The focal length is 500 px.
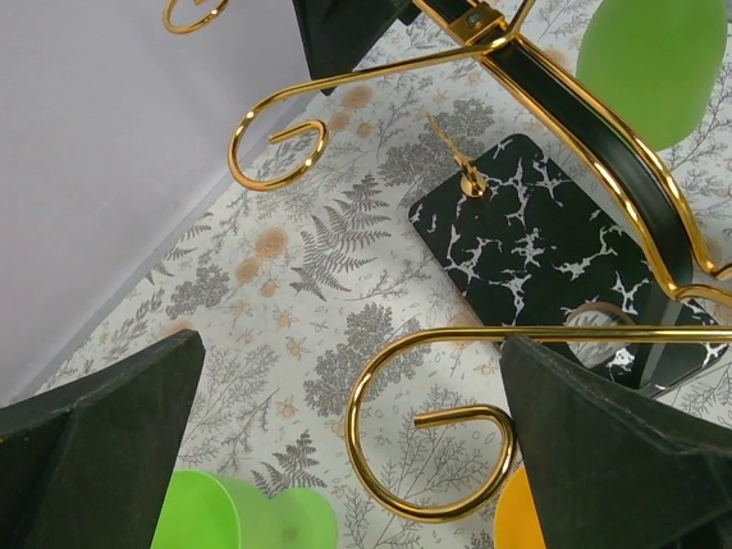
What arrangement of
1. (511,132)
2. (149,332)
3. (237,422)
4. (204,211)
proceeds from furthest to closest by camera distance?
1. (204,211)
2. (149,332)
3. (511,132)
4. (237,422)

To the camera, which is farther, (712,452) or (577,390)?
(577,390)

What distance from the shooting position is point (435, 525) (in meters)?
0.395

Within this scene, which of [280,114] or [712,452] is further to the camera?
[280,114]

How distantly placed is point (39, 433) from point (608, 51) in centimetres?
33.3

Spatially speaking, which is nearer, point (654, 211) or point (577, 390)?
point (577, 390)

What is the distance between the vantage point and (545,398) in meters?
0.116

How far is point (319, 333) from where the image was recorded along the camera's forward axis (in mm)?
499

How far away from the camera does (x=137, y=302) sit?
59.1 cm

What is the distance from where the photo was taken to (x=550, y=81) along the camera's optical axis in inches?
7.67

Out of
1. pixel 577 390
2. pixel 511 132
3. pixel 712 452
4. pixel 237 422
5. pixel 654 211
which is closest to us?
pixel 712 452

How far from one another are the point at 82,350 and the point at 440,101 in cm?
51.7

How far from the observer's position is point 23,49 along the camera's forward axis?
426 millimetres

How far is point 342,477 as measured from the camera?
17.04 inches

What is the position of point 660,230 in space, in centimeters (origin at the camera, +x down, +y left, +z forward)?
(-1.5, -10.4, 17.7)

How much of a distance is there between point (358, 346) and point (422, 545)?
180 millimetres

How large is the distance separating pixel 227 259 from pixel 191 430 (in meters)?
0.194

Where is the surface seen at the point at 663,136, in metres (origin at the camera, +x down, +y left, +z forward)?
(-0.090, -0.194, 0.325)

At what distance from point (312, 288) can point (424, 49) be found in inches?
13.36

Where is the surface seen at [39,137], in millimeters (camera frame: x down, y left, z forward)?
(-132, 315, 470)

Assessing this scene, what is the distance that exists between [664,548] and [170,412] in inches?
4.24

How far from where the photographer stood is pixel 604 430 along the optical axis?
8.9 centimetres

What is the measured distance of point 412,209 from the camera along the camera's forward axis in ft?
1.653
